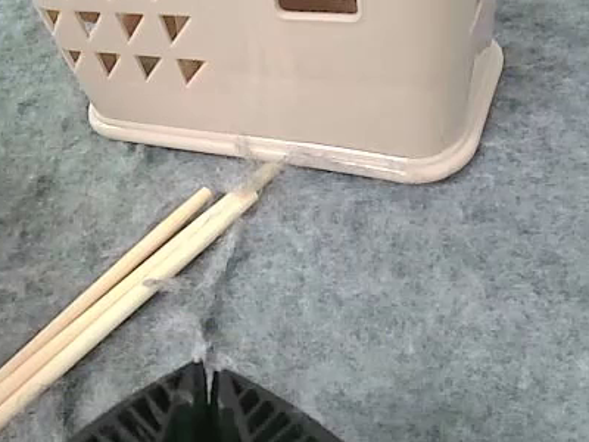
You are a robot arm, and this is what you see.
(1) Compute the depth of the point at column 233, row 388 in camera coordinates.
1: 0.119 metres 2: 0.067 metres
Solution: 1
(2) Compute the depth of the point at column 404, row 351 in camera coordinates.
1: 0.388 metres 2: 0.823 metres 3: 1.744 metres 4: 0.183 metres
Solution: 4
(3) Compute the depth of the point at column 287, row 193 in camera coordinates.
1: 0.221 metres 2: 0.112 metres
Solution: 1
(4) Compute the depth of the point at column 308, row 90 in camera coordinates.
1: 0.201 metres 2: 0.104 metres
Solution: 1
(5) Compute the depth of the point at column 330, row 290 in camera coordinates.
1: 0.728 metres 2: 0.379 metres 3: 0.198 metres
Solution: 3
